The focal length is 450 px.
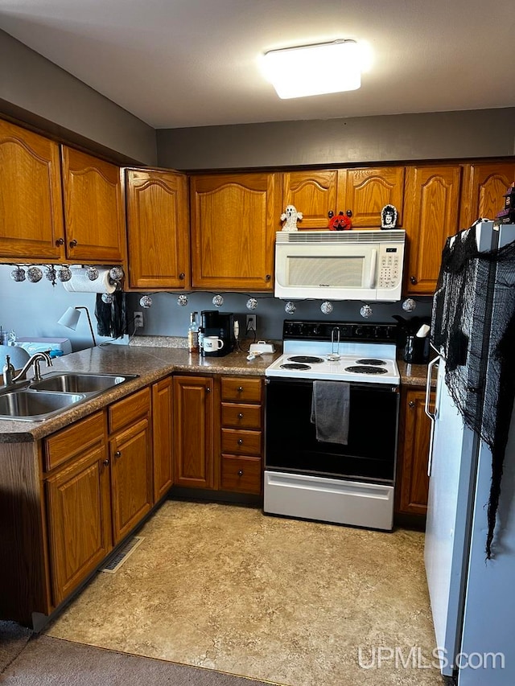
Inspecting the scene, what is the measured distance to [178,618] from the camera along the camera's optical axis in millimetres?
1951

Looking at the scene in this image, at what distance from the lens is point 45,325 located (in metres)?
3.53

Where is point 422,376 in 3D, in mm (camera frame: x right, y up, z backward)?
(926, -190, -2555)

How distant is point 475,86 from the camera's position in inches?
90.0

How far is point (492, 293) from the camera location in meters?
1.41

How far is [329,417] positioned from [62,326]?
7.21 ft

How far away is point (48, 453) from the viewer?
1.76m

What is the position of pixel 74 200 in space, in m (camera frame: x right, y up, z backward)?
(-0.99, 0.77, -2.45)

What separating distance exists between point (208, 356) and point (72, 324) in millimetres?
1071

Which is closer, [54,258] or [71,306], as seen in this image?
[54,258]

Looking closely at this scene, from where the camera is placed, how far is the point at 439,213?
271 cm

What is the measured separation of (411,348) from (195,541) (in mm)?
1725

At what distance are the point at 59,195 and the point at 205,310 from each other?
123cm

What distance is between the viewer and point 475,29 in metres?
1.75

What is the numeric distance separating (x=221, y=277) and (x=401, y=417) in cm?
145

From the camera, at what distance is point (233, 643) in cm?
182

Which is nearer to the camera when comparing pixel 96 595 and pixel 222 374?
pixel 96 595

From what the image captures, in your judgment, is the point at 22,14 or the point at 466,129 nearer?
the point at 22,14

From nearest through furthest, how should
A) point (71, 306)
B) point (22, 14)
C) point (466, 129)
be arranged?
point (22, 14)
point (466, 129)
point (71, 306)

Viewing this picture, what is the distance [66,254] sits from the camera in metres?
2.40

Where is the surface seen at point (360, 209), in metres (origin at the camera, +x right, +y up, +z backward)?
(0.64, 0.83, -2.82)

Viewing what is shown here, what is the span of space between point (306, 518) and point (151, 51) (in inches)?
101

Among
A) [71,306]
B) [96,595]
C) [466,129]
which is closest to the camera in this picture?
[96,595]
